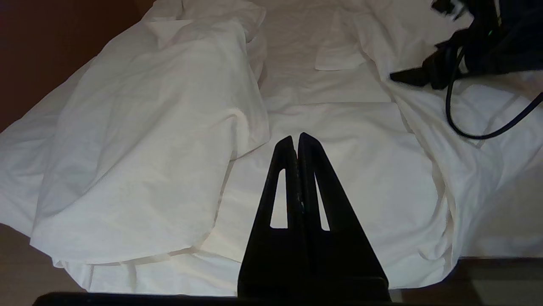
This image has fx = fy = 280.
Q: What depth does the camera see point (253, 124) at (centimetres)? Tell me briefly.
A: The camera is 38.8 centimeters from point (253, 124).
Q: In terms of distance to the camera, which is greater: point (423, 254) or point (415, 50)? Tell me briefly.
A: point (415, 50)
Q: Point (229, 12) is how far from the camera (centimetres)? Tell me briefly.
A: Around 50.7 centimeters.
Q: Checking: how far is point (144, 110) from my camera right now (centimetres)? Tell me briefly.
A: I'd say 36.3 centimeters.
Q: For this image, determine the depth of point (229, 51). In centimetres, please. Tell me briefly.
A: Its depth is about 35.6 centimeters.
